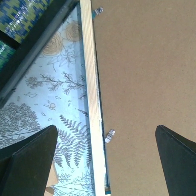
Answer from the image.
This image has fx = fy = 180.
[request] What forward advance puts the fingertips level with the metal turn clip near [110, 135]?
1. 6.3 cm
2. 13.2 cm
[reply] 1
